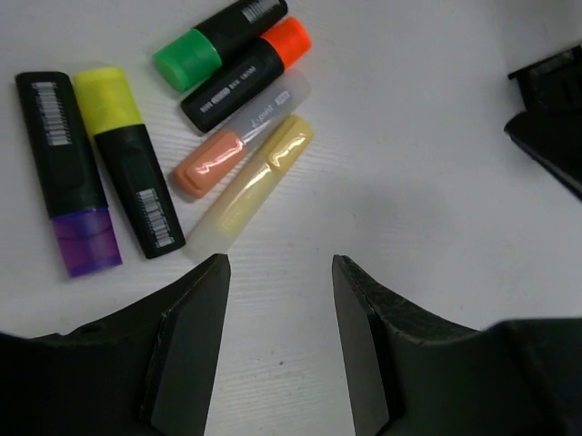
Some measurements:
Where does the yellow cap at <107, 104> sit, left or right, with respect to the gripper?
left

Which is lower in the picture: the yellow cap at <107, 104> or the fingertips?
the fingertips

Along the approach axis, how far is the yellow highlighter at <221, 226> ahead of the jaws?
2.1 inches

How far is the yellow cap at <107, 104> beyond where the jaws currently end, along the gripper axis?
3.3 inches

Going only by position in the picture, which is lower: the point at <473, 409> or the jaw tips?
the point at <473, 409>

